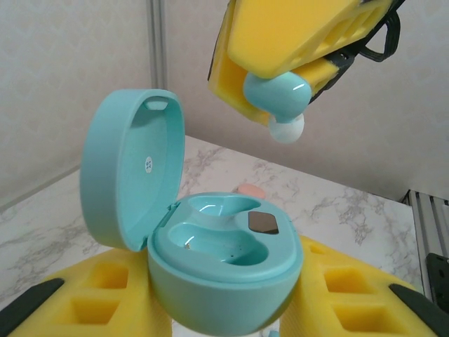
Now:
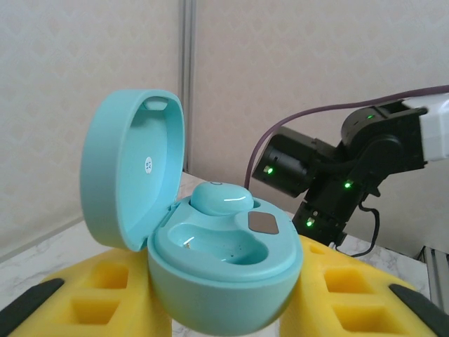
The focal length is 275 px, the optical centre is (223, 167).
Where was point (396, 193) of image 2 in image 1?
[384, 138]
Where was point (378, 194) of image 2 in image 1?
moved
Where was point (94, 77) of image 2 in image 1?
[41, 15]
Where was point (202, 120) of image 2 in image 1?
[177, 70]
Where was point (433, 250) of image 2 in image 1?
[417, 193]
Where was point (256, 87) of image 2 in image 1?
hidden
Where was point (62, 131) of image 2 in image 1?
[11, 83]
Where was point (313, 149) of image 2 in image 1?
moved
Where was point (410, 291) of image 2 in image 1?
on the gripper
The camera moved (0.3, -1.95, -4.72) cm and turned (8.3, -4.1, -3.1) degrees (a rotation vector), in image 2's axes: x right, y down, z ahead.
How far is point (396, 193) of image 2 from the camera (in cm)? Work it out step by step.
In image 1: (384, 138)
Lens distortion: small
Corrected for the turn = (384, 138) rotated by (-8.3, 4.1, 3.1) degrees = (411, 187)
Disparity in x = 411 - 396 = 15 px
Pixels from centre = 411 - 223 = 188 px
Depth = (focal length * move right - pixels from centre * move ahead) / disparity = (275 * 0.3 - 188 * (-4.72)) / 15 = (82.5 - (-887.36)) / 15 = 969.86 / 15 = 64.7 cm
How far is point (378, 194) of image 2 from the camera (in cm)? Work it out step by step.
In image 1: it moved, so can't triangulate
Depth by eye ≈ 27.9 cm
